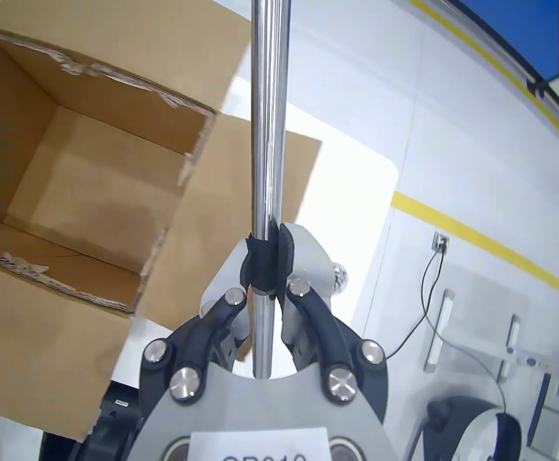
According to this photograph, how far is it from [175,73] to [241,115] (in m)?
0.192

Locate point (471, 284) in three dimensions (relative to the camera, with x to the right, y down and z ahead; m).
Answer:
(1.221, 0.364, 1.230)

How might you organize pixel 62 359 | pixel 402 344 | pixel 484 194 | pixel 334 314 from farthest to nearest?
pixel 484 194 > pixel 402 344 > pixel 334 314 > pixel 62 359

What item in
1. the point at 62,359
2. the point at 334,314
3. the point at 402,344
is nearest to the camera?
the point at 62,359

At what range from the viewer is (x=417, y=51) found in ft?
4.436

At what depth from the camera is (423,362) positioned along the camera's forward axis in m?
1.057

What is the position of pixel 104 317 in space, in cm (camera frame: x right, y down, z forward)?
(-16.2, 8.8, 19.6)

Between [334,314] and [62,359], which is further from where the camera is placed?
[334,314]

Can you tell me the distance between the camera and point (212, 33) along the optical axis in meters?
0.236

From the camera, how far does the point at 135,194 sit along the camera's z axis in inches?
13.79

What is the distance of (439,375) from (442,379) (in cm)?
3.6

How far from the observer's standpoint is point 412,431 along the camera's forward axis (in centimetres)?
101.1

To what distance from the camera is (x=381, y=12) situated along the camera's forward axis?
1.318 metres

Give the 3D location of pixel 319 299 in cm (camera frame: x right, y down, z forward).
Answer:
(1.7, 2.8, 8.1)

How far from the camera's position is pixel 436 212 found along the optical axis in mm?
1251

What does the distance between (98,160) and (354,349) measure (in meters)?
0.448

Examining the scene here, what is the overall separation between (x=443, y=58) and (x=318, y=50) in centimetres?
101.6

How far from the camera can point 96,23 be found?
21.2 centimetres

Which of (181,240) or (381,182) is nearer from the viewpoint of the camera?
(181,240)

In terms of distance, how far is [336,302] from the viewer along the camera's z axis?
0.416m

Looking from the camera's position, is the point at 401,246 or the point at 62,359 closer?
the point at 62,359

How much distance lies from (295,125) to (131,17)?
11.75 inches

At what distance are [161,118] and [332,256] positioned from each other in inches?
14.44
